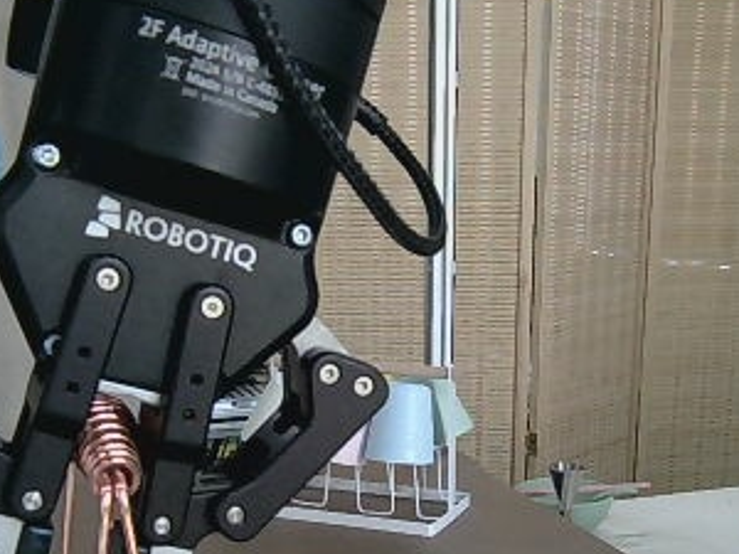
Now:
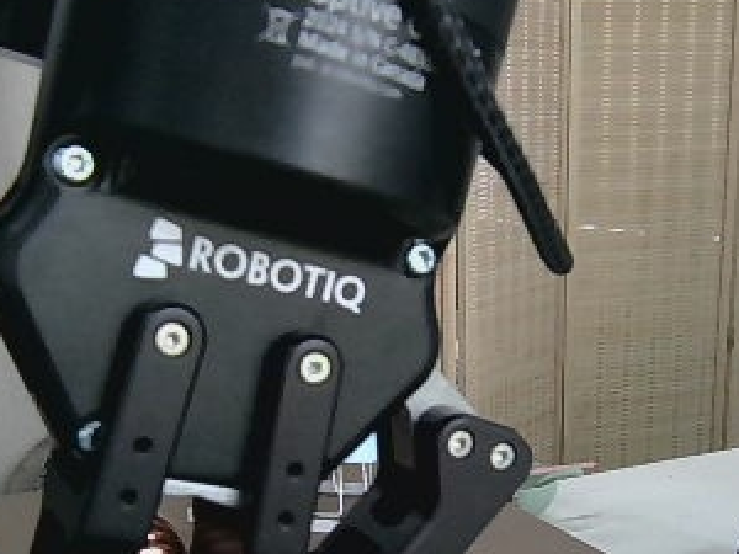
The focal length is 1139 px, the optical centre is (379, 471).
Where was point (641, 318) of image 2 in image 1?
[720, 351]
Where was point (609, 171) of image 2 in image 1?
[692, 204]
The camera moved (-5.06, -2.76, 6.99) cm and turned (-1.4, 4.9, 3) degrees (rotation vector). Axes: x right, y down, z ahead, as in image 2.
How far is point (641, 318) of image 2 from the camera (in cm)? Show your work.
Match in image 1: (720, 351)
Lens distortion: small
With the camera's turn undone = (720, 351) rotated by (1.4, -4.9, -3) degrees = (610, 311)
Shift in x = 610 - 641 = -31 px
Pixels from centre = 610 - 379 = 231 px
Depth = (focal length * move right - pixels from centre * move ahead) / shift = (1139 * (-5.06) - 231 * 6.99) / (-31) = (-5763.34 - 1614.69) / (-31) = -7378.03 / (-31) = 238.0 cm
